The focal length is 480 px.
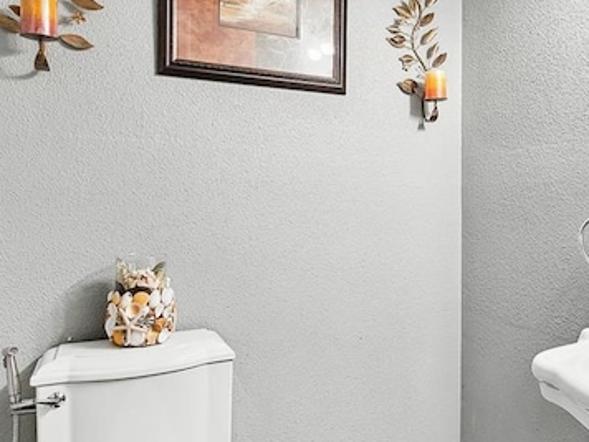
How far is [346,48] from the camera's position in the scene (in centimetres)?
161

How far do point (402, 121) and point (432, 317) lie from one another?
0.74m

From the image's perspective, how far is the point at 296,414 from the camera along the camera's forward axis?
1623 millimetres

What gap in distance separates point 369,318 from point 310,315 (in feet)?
0.73

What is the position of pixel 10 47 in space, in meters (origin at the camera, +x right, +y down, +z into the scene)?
(-0.70, -0.44, 1.34)

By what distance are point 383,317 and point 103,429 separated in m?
0.89

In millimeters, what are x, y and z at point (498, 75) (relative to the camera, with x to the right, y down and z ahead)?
(719, -513, 1589)

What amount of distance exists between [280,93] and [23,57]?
2.20ft

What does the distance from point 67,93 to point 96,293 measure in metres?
0.54

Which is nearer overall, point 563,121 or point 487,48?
point 563,121

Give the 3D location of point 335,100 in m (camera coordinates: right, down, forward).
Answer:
(0.14, -0.41, 1.62)

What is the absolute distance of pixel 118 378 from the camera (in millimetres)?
1232

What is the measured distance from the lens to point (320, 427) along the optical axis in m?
1.65

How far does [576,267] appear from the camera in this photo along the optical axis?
1323 millimetres

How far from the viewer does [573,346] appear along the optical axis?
39.7 inches

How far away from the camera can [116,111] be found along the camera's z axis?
56.2 inches

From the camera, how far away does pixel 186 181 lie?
1.49 metres

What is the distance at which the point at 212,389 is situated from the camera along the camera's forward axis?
1330 millimetres

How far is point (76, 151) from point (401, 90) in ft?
3.40
